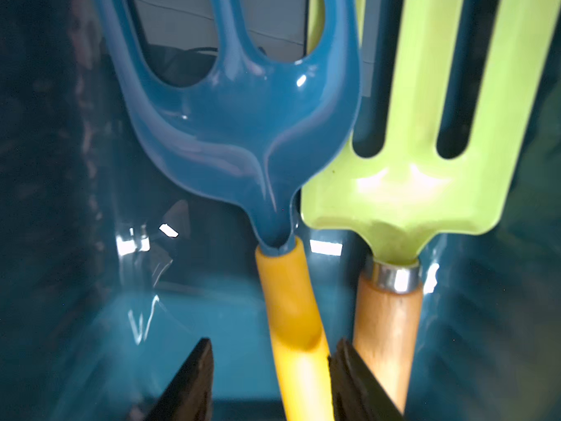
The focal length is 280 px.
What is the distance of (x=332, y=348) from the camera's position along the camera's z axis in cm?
13.5

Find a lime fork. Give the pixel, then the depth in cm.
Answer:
(415, 186), 10.2 cm

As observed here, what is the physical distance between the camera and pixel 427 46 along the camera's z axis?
0.270ft

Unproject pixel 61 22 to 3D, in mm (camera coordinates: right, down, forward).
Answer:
(-62, -49, 73)

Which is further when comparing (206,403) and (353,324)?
(353,324)

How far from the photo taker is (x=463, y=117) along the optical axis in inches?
3.77

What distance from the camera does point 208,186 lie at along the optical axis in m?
0.094

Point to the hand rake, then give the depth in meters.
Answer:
(251,135), 0.091 meters

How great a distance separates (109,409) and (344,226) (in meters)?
0.133

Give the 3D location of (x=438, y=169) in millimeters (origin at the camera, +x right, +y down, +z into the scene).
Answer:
(55, -14, 99)

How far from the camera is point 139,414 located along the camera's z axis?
0.444 feet

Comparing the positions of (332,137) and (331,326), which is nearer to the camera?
(332,137)

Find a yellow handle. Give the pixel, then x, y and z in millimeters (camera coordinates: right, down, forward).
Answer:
[290, 307], at (3, 34, 105)

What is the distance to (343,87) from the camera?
0.086 meters

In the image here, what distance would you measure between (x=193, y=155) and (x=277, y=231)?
3.8 cm

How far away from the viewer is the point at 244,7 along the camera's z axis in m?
0.079

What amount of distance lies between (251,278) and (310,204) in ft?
0.127

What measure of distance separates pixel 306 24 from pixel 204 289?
0.099 metres

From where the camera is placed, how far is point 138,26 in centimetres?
7.7
